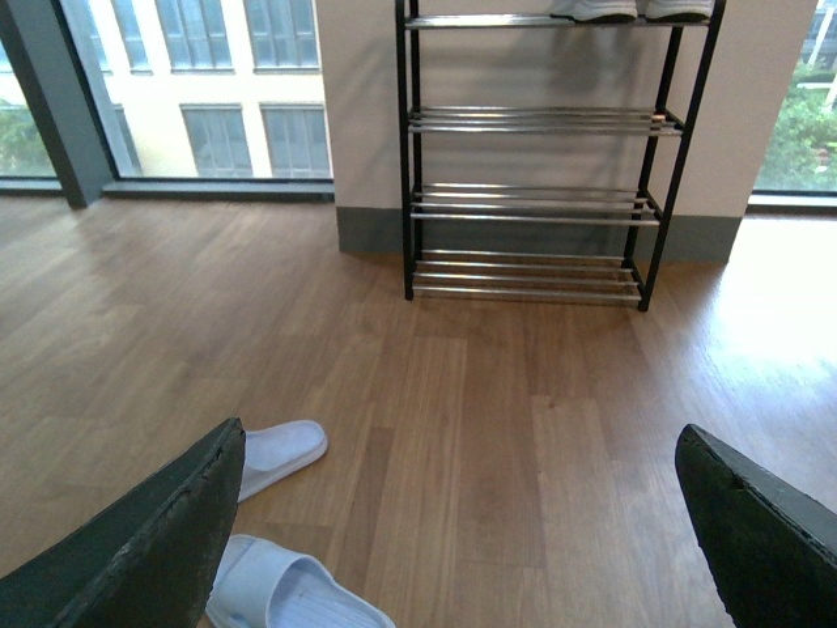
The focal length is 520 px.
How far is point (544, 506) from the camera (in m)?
0.675
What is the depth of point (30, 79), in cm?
141.4
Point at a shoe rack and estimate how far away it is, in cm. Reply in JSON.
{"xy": [468, 271], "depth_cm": 120.9}
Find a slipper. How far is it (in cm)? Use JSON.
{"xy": [277, 450], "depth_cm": 70.8}
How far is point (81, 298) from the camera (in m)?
1.132
